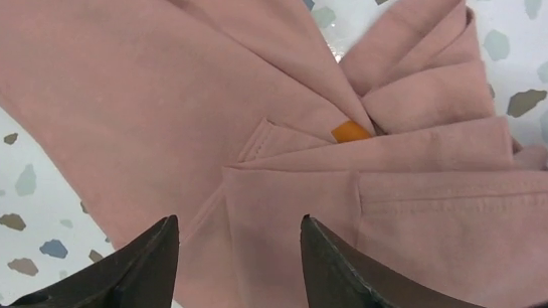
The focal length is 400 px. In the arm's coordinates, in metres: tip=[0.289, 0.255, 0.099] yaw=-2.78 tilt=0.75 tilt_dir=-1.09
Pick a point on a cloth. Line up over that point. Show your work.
Cloth: pixel (161, 59)
Spot straight below the gripper: (250, 202)
Offset right in the picture ≈ -0.047 m
Offset up in the picture ≈ 0.071 m
Picture right, in the arm's axes = (cos(yaw), sin(yaw)) = (cos(-2.78), sin(-2.78)) = (-0.935, -0.354)
Picture up, in the arm's axes = (-sin(yaw), cos(yaw)) = (0.354, -0.935)
Move = offset right · picture right + offset up · picture up = -0.047 · (-0.935, -0.354) + 0.071 · (0.354, -0.935) = (0.069, -0.050) m
New position = tip + move = (0.289, 0.255) + (0.069, -0.050) = (0.358, 0.205) m
Distance to move = √(0.069² + (-0.050)²) = 0.085 m
Lined up before the move (within 0.02 m)? 0.085 ≥ 0.02, so no
